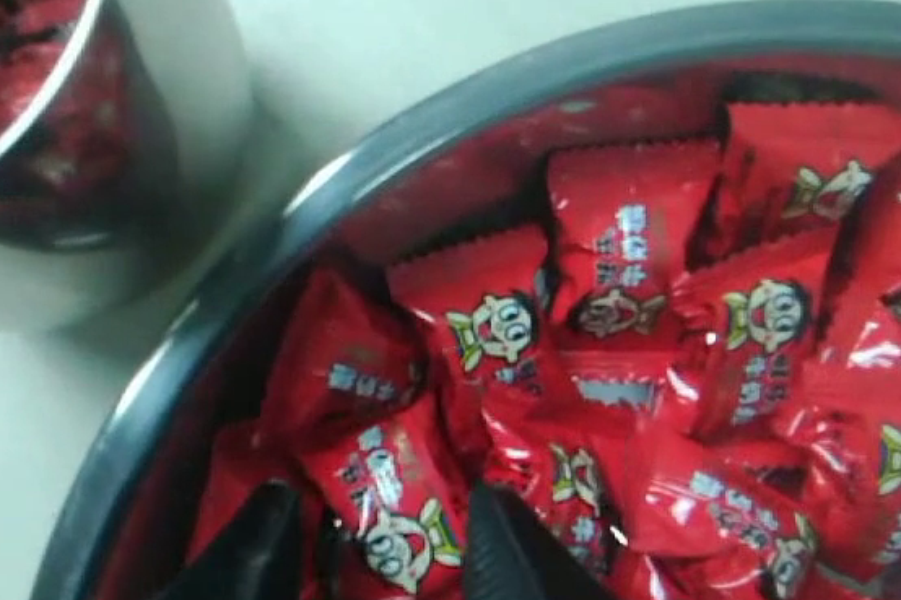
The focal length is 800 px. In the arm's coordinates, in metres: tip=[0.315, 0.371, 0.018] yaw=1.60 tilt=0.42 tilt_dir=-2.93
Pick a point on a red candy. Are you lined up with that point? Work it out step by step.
Red candy: at (626, 202)
Where the gripper would land: (386, 533)
Error right in the picture ≈ 0.039 m
Error up in the picture ≈ 0.054 m
Picture right, in the arm's axes = (cos(yaw), sin(yaw)) = (cos(1.60), sin(1.60)) = (-0.029, 1.000)
Picture up, in the arm's axes = (-sin(yaw), cos(yaw)) = (-1.000, -0.029)
Move = error right × picture right + error up × picture up = 0.039 × (-0.029, 1.000) + 0.054 × (-1.000, -0.029) = (-0.055, 0.037) m
Goal = tip + move = (0.315, 0.371) + (-0.055, 0.037) = (0.260, 0.408) m
Length of the move = √((-0.055)² + 0.037²) = 0.066 m
Lined up (within 0.02 m)? 0.066 ≥ 0.02, so no
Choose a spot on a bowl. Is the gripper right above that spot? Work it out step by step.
Bowl: at (17, 262)
Where the gripper would land: (386, 533)
Error right in the picture ≈ -0.045 m
Error up in the picture ≈ 0.038 m
Picture right, in the arm's axes = (cos(yaw), sin(yaw)) = (cos(1.60), sin(1.60)) = (-0.029, 1.000)
Picture up, in the arm's axes = (-sin(yaw), cos(yaw)) = (-1.000, -0.029)
Move = error right × picture right + error up × picture up = -0.045 × (-0.029, 1.000) + 0.038 × (-1.000, -0.029) = (-0.037, -0.046) m
Goal = tip + move = (0.315, 0.371) + (-0.037, -0.046) = (0.278, 0.325) m
Length of the move = √((-0.037)² + (-0.046)²) = 0.059 m
Lined up (within 0.02 m)? 0.059 ≥ 0.02, so no
